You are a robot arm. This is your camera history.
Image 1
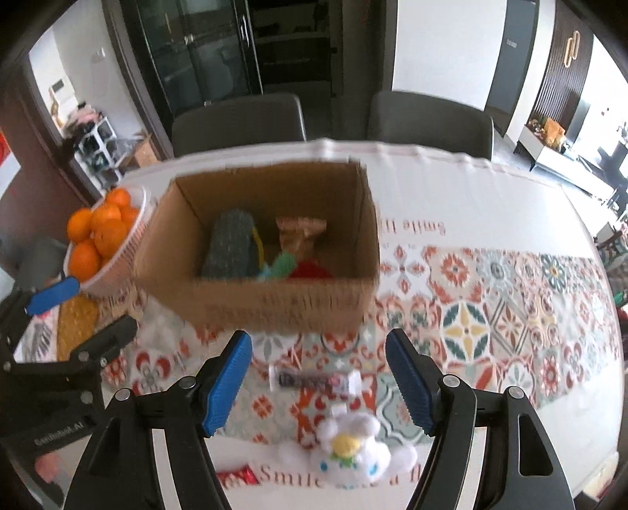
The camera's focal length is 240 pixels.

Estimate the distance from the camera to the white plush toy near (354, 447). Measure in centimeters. 18.6
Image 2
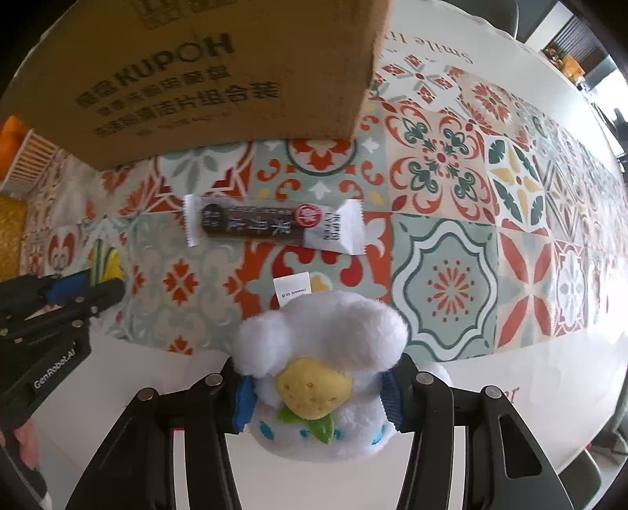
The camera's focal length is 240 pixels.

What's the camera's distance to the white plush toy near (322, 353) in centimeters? 8.2
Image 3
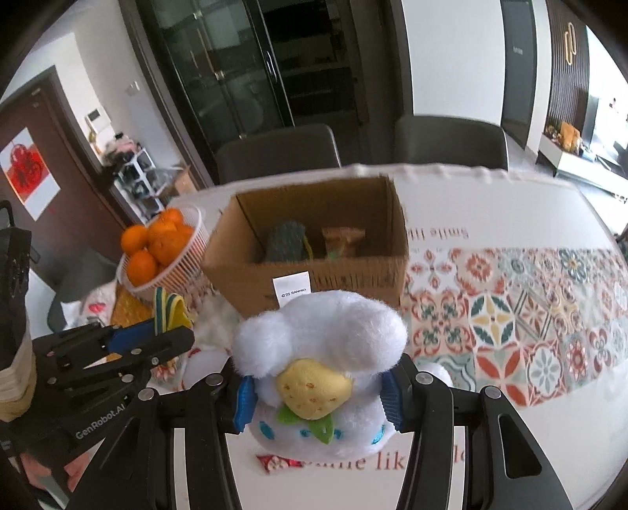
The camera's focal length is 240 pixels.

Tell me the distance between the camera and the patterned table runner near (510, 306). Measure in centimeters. 29.9
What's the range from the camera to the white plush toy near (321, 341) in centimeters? 8.0
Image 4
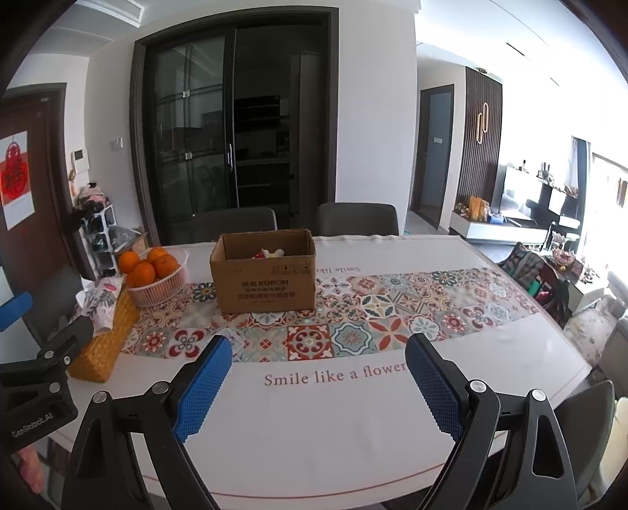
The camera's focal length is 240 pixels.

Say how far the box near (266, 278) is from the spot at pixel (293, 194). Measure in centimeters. 152.8
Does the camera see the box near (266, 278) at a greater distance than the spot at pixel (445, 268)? no
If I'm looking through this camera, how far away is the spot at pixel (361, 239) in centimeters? 95.3
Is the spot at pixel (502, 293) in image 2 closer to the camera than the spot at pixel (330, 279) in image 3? yes
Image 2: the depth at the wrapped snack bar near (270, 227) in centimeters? 13.3
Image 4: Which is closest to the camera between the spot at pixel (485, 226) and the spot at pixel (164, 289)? spot at pixel (164, 289)
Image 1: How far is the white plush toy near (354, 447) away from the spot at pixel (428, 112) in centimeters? 69.3
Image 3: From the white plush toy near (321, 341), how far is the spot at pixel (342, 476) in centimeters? 27.6
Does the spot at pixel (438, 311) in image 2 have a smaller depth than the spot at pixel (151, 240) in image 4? yes
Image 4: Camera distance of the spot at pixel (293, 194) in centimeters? 190.6
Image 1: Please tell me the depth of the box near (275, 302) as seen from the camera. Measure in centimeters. 19.9
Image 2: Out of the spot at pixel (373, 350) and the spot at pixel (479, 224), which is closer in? spot at pixel (373, 350)
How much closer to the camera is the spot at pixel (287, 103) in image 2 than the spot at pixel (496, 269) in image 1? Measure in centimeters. 22.5
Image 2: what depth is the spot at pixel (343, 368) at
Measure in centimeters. 8.0
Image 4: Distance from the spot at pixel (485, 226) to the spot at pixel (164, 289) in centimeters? 312.0
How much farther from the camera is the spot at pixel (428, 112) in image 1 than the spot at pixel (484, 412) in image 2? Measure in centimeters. 42.4
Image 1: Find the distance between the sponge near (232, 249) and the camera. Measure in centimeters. 27.9
